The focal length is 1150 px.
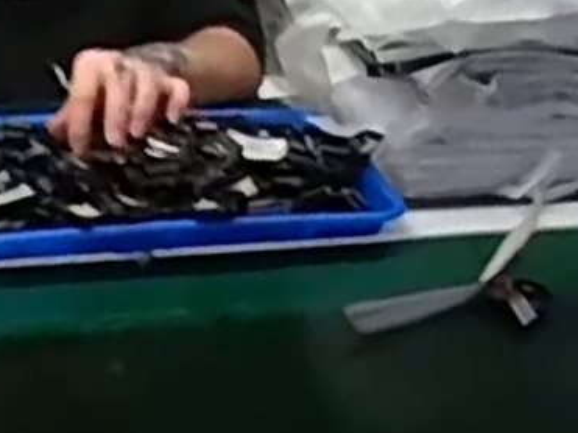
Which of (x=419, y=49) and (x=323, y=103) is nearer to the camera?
(x=419, y=49)

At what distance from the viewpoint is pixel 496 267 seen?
0.832 m

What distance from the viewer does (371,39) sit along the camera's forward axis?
893mm

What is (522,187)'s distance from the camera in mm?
871

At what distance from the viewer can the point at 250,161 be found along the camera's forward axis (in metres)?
0.841

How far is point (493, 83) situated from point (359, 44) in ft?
0.375

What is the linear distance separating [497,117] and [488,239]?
0.330 ft

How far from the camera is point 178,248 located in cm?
79.7

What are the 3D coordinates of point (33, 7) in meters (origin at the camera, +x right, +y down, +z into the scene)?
(-0.245, -0.202, 1.129)

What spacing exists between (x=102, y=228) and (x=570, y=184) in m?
0.355

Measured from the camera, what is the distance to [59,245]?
0.788 metres

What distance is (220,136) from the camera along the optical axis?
0.906 meters

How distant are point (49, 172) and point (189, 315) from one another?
0.143 m

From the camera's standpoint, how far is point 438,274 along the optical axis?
2.726ft

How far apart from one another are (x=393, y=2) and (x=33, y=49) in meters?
0.428

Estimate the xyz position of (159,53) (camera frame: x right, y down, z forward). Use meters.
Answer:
(-0.108, -0.137, 0.976)

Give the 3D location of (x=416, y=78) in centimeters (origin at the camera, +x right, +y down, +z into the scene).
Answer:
(9.6, -10.4, 85.9)

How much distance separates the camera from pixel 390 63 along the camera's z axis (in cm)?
88.0

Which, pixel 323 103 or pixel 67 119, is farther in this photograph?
pixel 323 103

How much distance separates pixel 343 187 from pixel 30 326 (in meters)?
0.242

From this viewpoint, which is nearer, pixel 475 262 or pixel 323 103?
pixel 475 262
